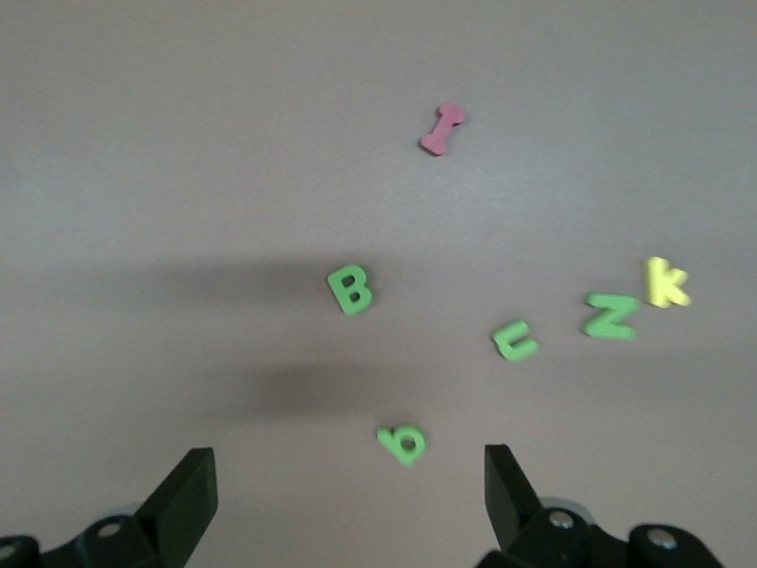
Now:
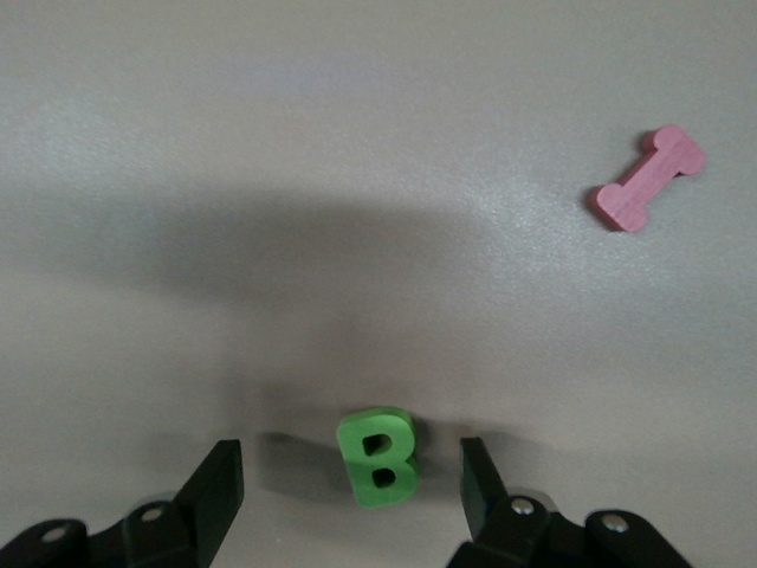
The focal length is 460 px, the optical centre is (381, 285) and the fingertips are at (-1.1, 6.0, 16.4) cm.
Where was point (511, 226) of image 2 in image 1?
[389, 164]
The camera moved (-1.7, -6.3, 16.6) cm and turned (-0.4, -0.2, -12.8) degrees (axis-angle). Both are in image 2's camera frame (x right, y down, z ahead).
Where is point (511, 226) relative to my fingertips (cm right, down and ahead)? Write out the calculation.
Same point in image 1: (389, 164)
Lens distortion: small
With the camera's turn undone = (389, 164) rotated by (0.4, 0.2, 12.8) degrees = (418, 166)
Parallax in x = 418 - 511 = -93 px
Pixels from centre = 418 - 381 = 37 px
Depth = (focal length * move right - pixels from centre * move ahead) / parallax = (460 * (-1.7) - 37 * 16.6) / (-93) = (-782 - 614.2) / (-93) = -1396.2 / (-93) = 15.0 cm
Right of the camera = (x - centre x) * depth / focal length = (511 - 381) * 15.0 / 460 = 4.2 cm
Down from the camera = (y - centre y) * depth / focal length = (226 - 285) * 15.0 / 460 = -1.9 cm
From the fingertips = (right, down, depth) - fingertips = (4.2, -1.9, 15.0) - (-1.1, 6.0, 16.4) = (5.3, -7.9, -1.4) cm
Is that point where the fingertips would close? no
